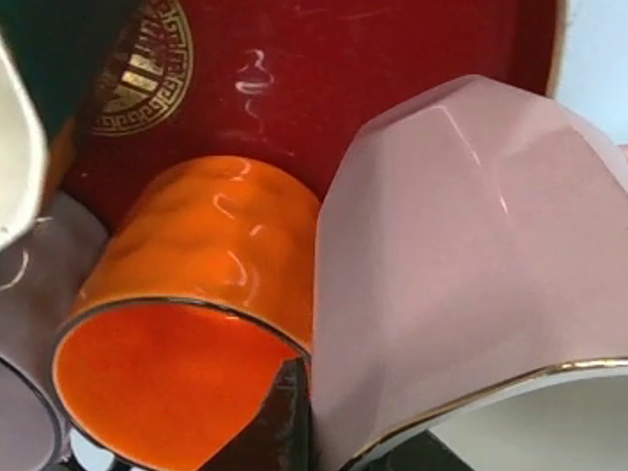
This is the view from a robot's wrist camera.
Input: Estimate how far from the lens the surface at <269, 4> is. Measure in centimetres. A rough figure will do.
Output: 23 centimeters
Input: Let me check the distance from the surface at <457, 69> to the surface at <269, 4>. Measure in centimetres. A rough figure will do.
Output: 6 centimeters
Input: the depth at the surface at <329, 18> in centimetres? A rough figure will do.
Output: 23 centimeters
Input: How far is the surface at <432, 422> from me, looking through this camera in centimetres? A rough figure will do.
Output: 8 centimeters
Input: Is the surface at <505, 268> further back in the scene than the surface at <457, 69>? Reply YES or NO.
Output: NO
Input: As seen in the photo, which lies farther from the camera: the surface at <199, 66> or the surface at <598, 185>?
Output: The surface at <199, 66>
